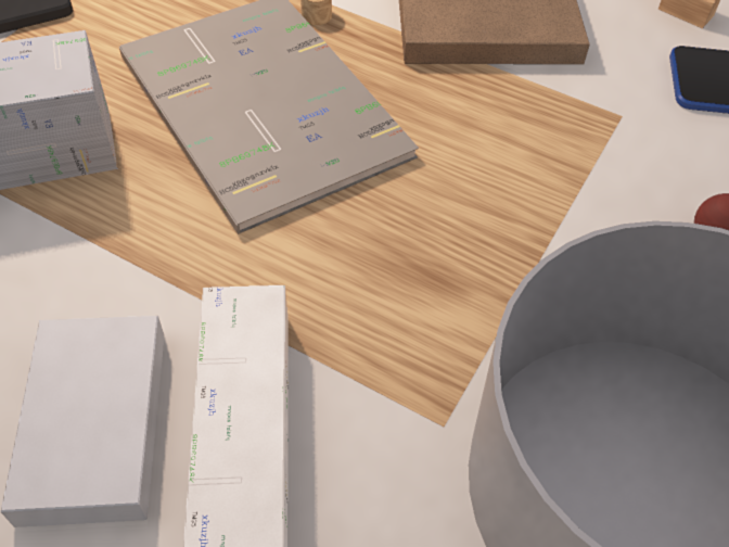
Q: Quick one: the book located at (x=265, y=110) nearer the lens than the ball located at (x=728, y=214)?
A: no
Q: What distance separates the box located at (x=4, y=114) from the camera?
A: ~54.2 centimeters
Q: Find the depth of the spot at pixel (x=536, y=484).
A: ~34.8 centimeters
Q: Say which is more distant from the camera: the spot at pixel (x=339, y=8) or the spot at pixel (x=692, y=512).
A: the spot at pixel (x=339, y=8)
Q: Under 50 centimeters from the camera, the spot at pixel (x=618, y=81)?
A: no
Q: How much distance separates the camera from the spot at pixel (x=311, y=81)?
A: ~65.3 centimeters
